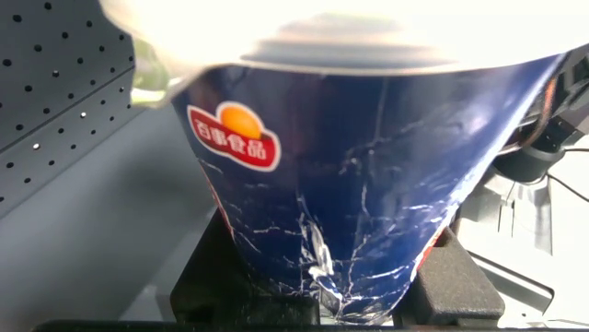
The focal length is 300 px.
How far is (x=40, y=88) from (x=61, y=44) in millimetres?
41

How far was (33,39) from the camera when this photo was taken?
243 millimetres

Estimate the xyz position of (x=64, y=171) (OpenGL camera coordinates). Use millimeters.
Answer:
(-236, -2, -309)

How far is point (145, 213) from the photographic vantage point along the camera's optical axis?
0.292 metres

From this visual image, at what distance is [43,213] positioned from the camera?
280 millimetres

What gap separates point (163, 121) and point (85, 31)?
0.381 feet

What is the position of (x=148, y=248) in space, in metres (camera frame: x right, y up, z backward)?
(-0.131, -0.070, -0.271)

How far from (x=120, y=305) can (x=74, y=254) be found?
0.066 m

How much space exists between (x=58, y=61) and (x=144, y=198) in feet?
0.464

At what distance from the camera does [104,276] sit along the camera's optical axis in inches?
9.97

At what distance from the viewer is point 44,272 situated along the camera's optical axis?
25.0 cm

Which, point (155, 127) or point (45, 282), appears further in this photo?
point (155, 127)

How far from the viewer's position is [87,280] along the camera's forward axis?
250 millimetres

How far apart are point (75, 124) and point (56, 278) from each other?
0.478 feet

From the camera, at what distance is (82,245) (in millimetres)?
267

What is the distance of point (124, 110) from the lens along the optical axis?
0.345m

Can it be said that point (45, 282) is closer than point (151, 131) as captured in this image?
Yes

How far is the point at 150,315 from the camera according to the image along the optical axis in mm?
238

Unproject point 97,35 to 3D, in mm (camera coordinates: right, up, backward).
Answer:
(-188, 127, -286)

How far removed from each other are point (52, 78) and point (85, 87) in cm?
2.9
